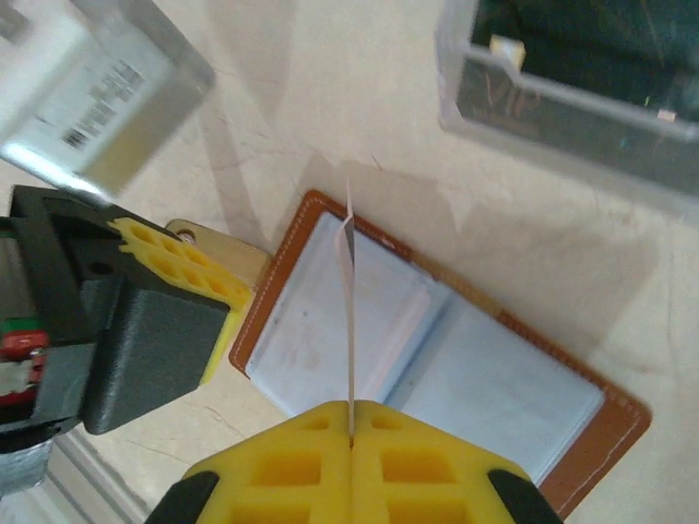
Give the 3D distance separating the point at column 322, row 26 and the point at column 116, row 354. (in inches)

6.4 in

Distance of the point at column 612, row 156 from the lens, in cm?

14.8 cm

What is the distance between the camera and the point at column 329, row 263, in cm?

19.2 cm

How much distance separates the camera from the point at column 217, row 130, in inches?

8.9 in

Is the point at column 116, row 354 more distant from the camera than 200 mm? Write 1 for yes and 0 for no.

0

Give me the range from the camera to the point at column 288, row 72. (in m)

0.205 m

